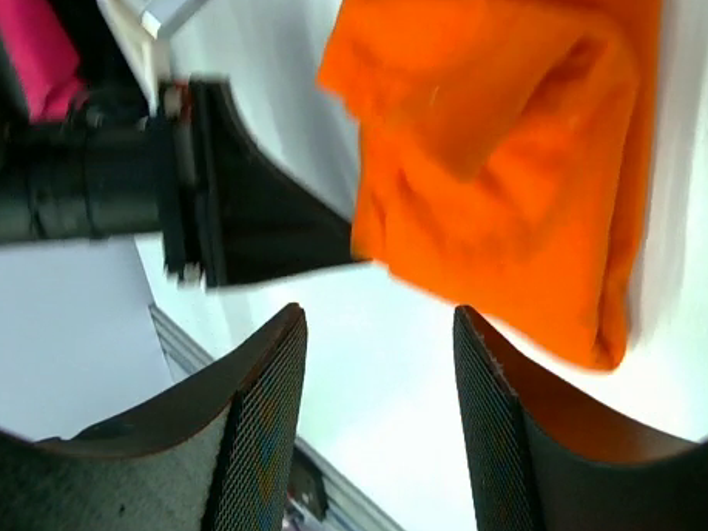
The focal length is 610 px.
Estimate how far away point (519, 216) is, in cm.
21.8
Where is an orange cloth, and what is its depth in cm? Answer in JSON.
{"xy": [489, 54], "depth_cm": 19.3}
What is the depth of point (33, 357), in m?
0.758
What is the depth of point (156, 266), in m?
0.728
